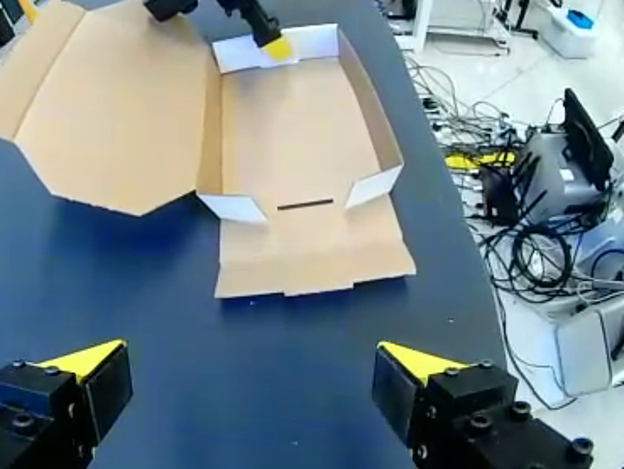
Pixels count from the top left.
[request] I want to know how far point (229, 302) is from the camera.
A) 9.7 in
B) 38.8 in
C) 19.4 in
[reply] A
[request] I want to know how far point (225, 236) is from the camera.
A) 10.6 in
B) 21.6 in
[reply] A
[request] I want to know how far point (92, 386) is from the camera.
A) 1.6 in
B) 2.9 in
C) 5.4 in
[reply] B
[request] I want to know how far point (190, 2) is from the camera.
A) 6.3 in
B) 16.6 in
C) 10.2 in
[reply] C
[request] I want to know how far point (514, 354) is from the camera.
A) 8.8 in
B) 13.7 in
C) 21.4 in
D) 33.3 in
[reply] D
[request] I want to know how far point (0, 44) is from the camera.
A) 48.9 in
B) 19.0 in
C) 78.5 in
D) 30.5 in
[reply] C
